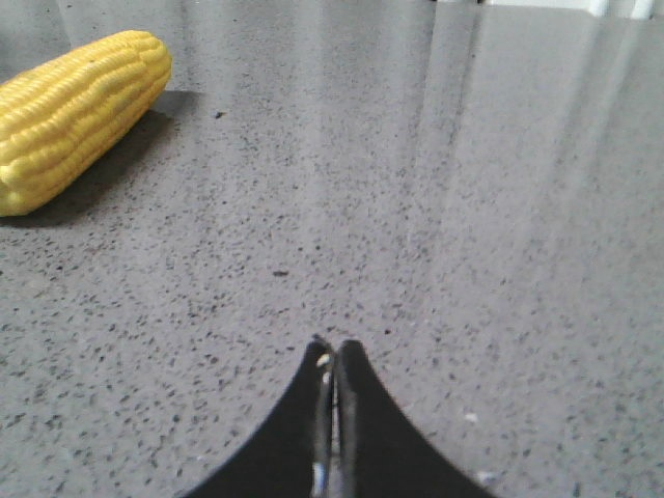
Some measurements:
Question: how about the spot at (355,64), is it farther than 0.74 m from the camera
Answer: no

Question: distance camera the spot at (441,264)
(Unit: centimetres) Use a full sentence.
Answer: The spot at (441,264) appears at a camera distance of 21.3 cm.

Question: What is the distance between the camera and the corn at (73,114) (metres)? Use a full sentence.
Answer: From where the picture was taken, the corn at (73,114) is about 0.225 m away.

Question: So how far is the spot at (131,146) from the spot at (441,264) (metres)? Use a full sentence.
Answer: Between the spot at (131,146) and the spot at (441,264), the distance is 0.181 m.

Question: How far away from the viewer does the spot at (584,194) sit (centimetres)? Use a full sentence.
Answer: Relative to the camera, the spot at (584,194) sits at a depth of 26.4 cm.

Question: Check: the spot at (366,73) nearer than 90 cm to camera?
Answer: yes

